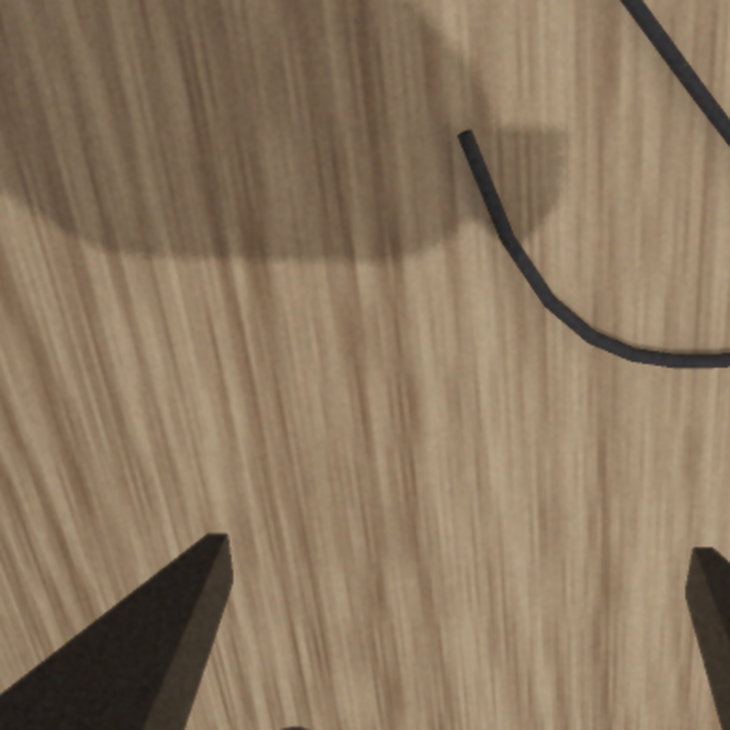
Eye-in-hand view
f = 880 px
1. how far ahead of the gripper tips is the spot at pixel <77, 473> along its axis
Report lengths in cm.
9.4 centimeters
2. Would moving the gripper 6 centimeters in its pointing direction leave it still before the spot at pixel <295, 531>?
yes
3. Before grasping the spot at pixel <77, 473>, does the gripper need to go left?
yes
